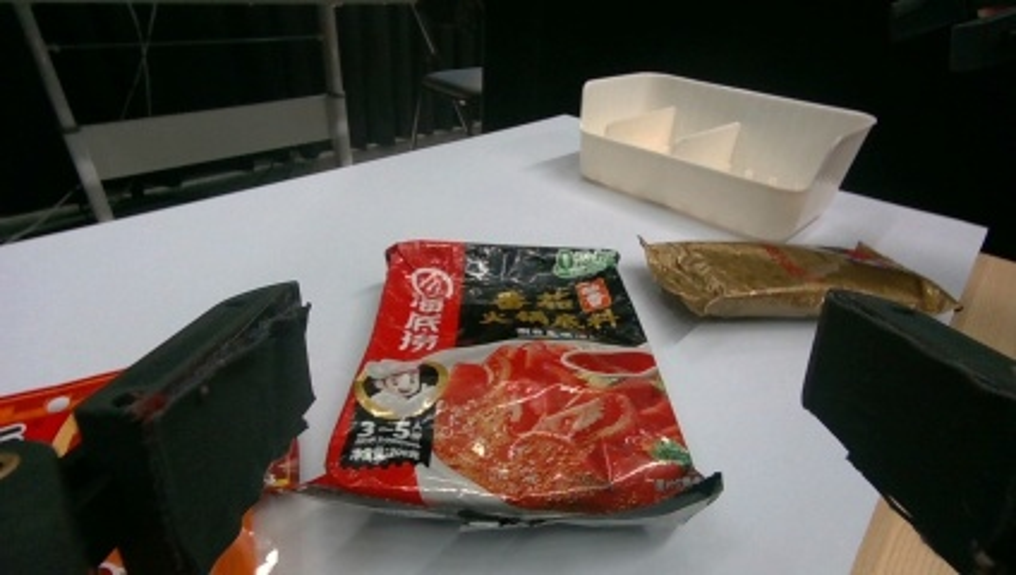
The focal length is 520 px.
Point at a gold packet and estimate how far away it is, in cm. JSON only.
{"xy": [732, 279], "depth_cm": 33.8}
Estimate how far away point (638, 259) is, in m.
0.397
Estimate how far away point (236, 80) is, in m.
1.801
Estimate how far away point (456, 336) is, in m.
0.265
